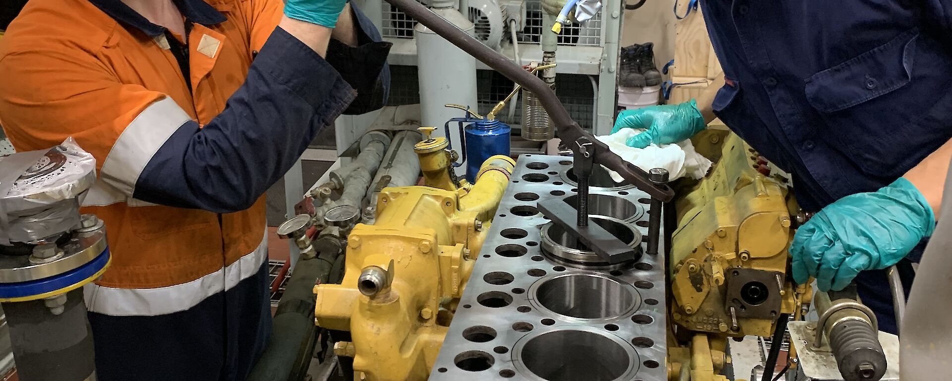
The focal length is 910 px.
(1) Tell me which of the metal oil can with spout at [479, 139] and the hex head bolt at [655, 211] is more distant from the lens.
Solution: The metal oil can with spout.
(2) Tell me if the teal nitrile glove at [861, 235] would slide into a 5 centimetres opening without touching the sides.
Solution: No.
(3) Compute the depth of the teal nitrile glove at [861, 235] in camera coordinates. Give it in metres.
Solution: 1.162 metres.
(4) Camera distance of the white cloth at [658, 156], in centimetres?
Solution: 139.6 centimetres.
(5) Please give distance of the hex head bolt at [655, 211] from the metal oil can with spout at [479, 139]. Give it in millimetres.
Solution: 756 millimetres.
